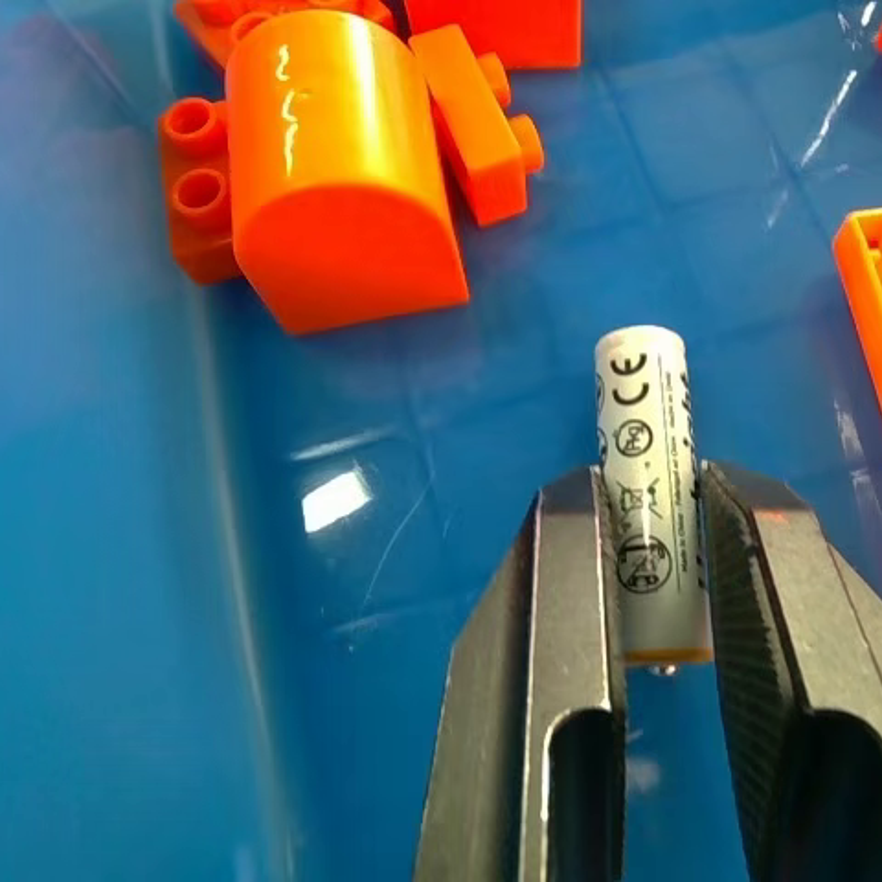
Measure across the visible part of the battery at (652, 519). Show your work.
Physical span ≈ 4.8 cm
Edges: (637, 325), (664, 664)
Span in the image = √((664 - 637)² + (664 - 325)²) = 340 px
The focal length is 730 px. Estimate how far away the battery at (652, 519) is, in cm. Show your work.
Distance from the camera = focal length · physical span / span in the image = 730 · 4.8 / 340 = 10.3 cm
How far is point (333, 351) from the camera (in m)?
0.123
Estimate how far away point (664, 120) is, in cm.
14.1
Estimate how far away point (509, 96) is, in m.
0.143
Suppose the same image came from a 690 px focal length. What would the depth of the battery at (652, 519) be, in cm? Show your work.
Distance from the camera = focal length · physical span / span in the image = 690 · 4.8 / 340 = 9.7 cm
